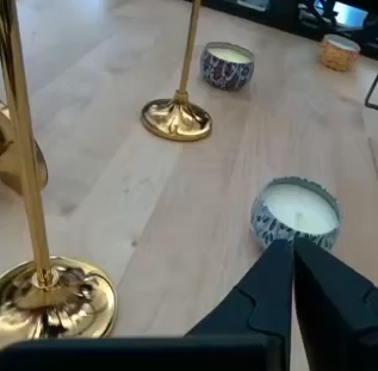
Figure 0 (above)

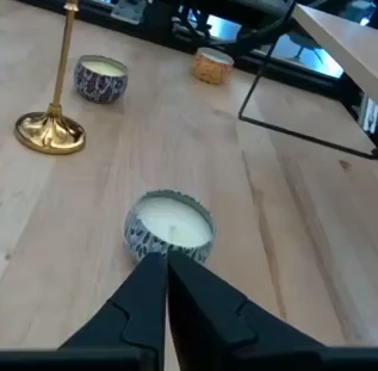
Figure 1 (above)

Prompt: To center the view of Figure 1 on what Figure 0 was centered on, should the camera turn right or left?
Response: Left

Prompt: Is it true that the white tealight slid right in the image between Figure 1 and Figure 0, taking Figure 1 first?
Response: Yes

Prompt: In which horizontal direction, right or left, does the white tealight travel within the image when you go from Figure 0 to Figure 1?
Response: Left

